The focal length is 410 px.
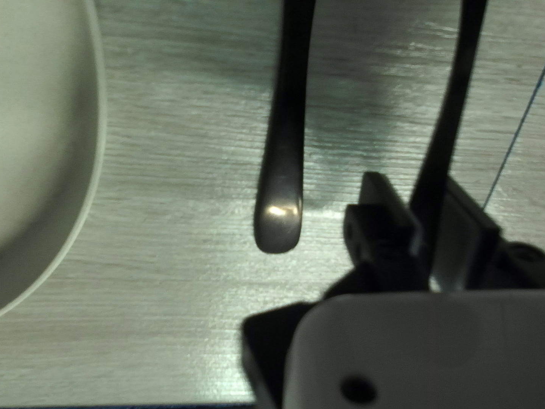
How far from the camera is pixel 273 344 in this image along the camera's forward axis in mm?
97

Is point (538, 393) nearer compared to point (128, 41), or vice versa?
point (538, 393)

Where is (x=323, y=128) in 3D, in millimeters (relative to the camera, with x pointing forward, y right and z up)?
(165, 20, 30)

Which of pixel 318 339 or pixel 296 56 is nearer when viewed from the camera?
pixel 318 339

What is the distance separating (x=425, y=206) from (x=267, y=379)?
0.305 ft

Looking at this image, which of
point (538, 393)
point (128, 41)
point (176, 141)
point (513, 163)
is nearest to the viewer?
point (538, 393)

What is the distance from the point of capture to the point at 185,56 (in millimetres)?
143

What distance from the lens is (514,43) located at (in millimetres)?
159

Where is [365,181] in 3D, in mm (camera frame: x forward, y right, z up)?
(151, 33, 8)

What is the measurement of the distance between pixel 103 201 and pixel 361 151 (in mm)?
110

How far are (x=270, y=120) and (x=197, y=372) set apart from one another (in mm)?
151

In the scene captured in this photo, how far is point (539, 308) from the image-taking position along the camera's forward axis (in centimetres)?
8.2

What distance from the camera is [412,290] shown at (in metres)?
0.102

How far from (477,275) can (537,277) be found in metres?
0.018

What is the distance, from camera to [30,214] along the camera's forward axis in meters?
0.160

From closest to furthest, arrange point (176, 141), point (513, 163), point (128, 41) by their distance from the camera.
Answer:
point (128, 41)
point (176, 141)
point (513, 163)

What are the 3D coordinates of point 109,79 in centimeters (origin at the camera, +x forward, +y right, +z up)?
(14.3, -5.9, 4.5)

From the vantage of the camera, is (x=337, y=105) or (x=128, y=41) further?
(x=337, y=105)

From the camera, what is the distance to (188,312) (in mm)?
205

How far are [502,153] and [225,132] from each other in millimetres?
120

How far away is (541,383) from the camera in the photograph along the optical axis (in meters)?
0.068

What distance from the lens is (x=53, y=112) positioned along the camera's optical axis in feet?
0.466

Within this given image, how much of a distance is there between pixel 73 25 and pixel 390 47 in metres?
0.109
